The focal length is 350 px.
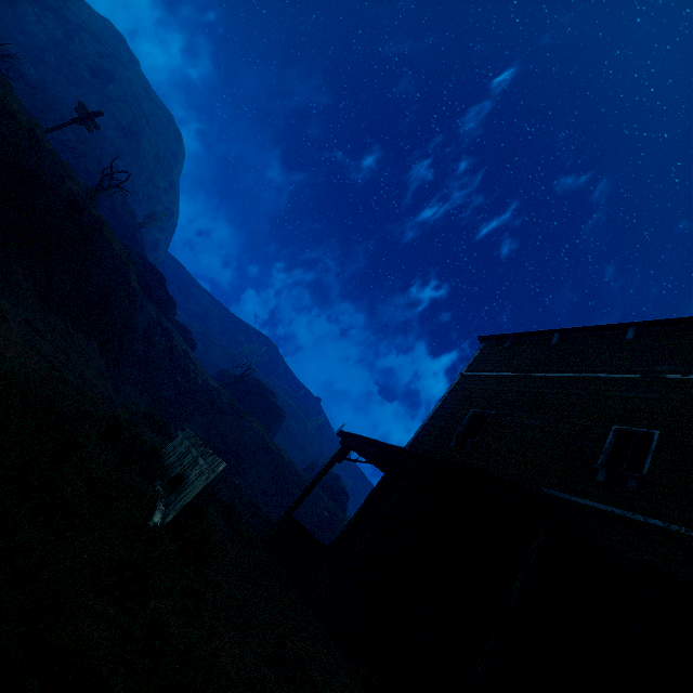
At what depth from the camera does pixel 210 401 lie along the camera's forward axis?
27.5 m

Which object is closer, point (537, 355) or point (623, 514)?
point (623, 514)

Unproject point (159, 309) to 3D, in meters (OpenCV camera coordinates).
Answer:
(-16.77, -3.35, 31.11)

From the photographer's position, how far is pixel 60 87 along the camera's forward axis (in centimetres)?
4003

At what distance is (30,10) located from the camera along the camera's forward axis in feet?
133

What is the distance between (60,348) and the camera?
1020 cm

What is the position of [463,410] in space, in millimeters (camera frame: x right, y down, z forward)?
(4018, 2204, 11852)

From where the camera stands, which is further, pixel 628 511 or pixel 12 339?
pixel 628 511

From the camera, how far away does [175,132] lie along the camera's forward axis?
217 feet

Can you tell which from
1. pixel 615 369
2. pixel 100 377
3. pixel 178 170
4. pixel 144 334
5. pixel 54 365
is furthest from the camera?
pixel 178 170

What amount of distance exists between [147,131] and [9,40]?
19230 mm

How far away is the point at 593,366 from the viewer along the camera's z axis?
33.3ft

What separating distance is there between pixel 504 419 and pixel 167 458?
9.07m

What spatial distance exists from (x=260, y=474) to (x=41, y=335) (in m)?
19.1

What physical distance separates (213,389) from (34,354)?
2381 centimetres

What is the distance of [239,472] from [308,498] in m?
7.17

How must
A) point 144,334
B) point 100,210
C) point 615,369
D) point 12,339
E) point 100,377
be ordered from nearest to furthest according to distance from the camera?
point 12,339 < point 615,369 < point 100,377 < point 144,334 < point 100,210

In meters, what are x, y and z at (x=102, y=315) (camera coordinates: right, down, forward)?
(-10.73, -1.36, 15.23)

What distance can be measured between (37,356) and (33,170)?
9987mm

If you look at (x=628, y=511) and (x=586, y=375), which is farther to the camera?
(x=586, y=375)

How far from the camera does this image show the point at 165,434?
14.1 metres

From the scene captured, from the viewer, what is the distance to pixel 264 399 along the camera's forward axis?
130 ft

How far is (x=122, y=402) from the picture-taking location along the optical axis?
12.4 meters
